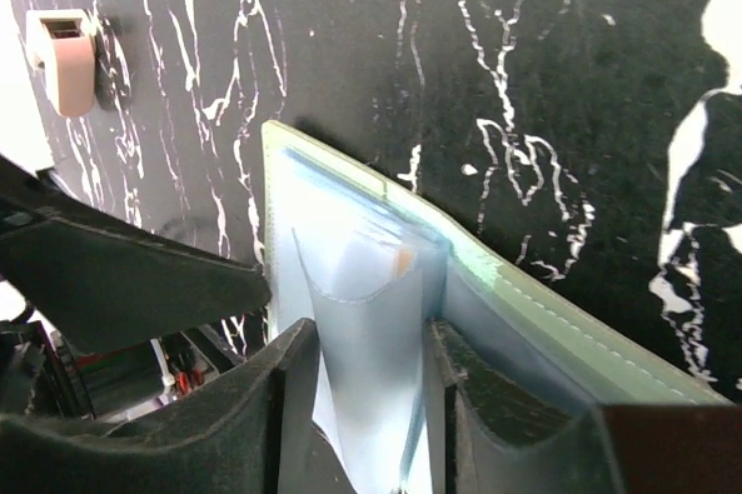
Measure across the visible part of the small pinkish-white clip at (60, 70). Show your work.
True size ≈ 6.3 cm
Endpoints: (59, 10), (62, 115)
Size in the image = √((62 − 59)² + (115 − 10)²) = 105 px
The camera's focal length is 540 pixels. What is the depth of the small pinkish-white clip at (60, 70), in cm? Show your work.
Distance from the camera = focal length × true size ÷ size in the image = 540 × 6.3 ÷ 105 = 32.4 cm
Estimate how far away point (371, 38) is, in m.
0.139
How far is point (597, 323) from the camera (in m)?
0.111
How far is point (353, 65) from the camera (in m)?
0.147
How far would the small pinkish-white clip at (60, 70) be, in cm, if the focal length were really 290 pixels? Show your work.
Distance from the camera = focal length × true size ÷ size in the image = 290 × 6.3 ÷ 105 = 17.4 cm
